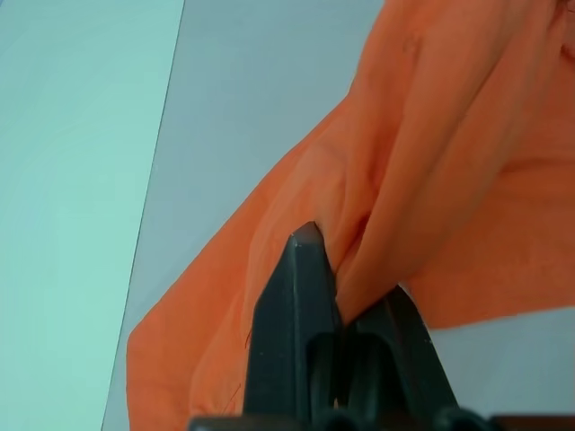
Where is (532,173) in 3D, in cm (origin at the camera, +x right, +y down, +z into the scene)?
(13.3, -2.2, 19.0)

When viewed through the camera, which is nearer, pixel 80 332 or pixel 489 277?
pixel 489 277

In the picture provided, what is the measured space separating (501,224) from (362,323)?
0.535ft

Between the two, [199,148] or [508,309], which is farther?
[199,148]

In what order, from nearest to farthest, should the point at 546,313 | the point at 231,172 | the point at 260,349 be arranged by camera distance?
the point at 260,349 → the point at 546,313 → the point at 231,172

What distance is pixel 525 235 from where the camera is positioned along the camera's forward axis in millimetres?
185

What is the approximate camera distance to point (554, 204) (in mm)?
185

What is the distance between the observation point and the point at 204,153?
330 mm

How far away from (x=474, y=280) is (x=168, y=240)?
236 millimetres

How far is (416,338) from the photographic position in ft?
0.204

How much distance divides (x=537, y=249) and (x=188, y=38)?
0.388 meters

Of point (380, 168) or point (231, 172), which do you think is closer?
point (380, 168)

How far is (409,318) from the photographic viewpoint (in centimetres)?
6.5

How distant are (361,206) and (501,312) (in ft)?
0.506

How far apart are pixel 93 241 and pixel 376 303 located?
34.5cm

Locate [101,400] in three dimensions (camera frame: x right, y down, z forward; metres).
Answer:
(-0.146, 0.148, 0.279)

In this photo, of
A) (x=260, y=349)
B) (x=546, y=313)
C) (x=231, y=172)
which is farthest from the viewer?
(x=231, y=172)

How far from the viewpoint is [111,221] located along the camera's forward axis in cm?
34.4

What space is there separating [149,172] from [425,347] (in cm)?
33.4

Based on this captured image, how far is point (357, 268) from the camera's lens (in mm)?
66

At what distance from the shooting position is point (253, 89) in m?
0.336

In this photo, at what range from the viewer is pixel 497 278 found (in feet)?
0.602

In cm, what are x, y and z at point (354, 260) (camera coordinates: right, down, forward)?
(1.3, 0.9, 6.7)
